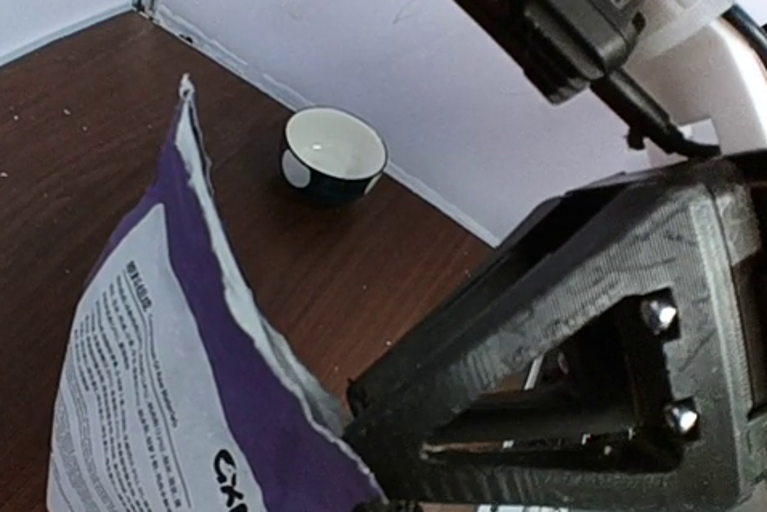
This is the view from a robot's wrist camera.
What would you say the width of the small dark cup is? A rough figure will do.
About 106 millimeters.
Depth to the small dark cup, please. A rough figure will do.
About 571 millimeters.
